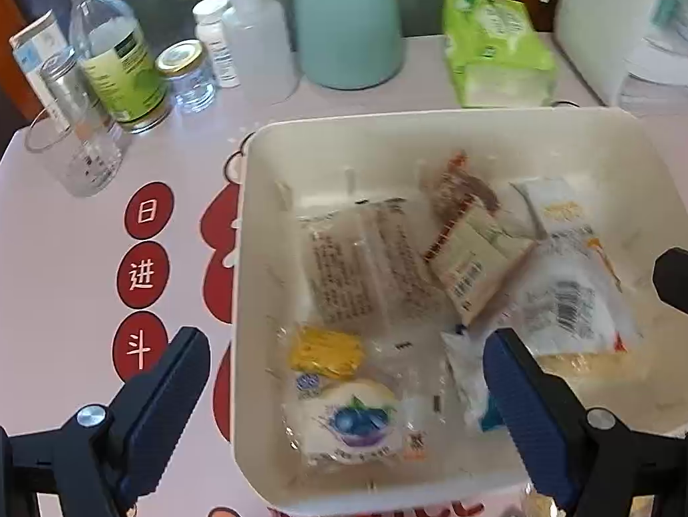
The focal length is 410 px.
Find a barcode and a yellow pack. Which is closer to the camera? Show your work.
Barcode: at (571, 307), depth ≈ 20.4 cm
Yellow pack: at (327, 350), depth ≈ 24.1 cm
Comparison: 20.4 < 24.1
Closer to the camera: barcode
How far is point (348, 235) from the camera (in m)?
0.277
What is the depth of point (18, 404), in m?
0.263
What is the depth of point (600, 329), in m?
0.192
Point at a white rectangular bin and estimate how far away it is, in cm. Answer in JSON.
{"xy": [271, 146], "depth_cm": 28.7}
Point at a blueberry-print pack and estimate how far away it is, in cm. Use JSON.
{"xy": [350, 417], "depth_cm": 21.8}
